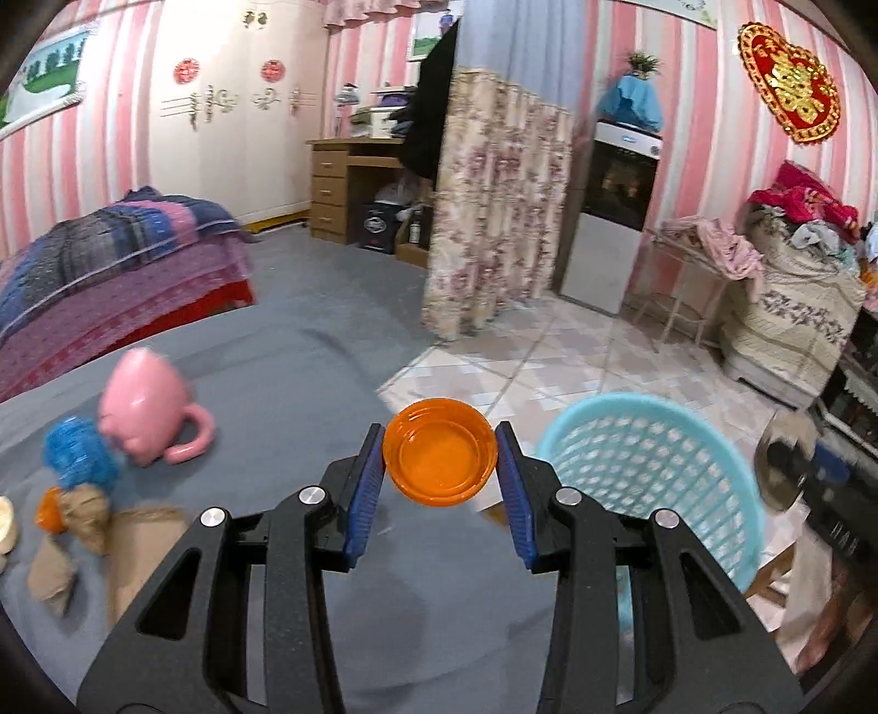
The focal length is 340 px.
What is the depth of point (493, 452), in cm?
11.2
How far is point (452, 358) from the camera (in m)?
1.22
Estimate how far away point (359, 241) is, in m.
2.20
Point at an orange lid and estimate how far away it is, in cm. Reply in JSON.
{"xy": [439, 459], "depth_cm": 11.5}
